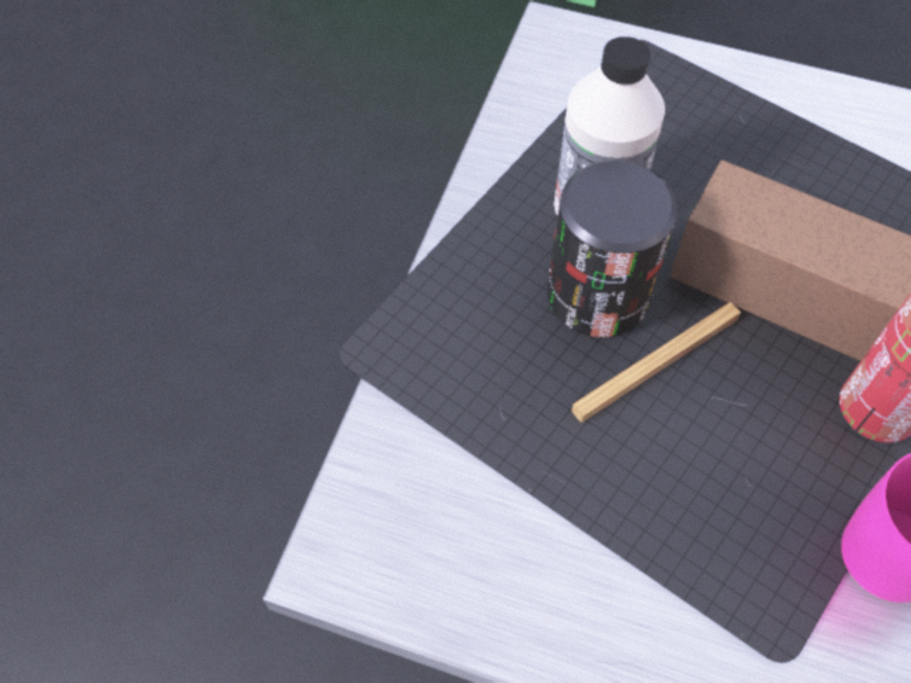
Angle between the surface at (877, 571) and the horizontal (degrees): 86
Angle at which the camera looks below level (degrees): 59
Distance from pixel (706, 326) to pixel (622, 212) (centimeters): 12.4
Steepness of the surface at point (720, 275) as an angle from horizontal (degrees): 90
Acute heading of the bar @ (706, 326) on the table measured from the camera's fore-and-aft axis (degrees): 55
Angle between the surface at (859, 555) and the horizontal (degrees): 86
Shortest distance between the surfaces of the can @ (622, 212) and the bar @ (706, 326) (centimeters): 2.5
